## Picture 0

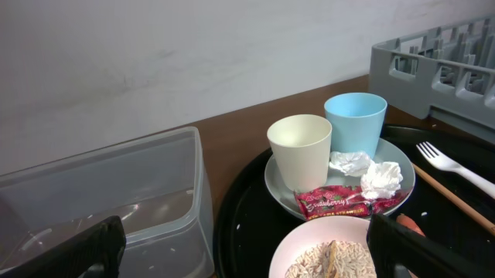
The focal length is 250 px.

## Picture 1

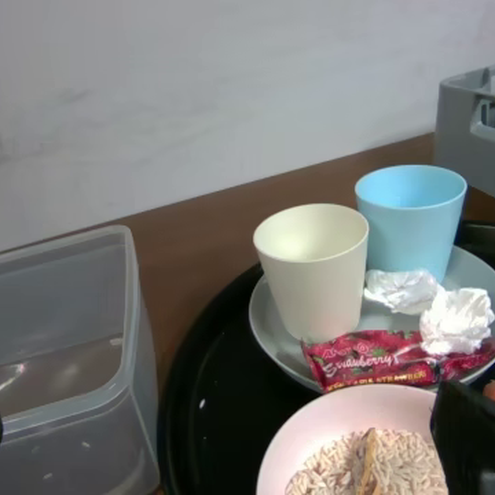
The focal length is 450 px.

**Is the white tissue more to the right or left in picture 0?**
right

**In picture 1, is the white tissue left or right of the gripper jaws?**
right

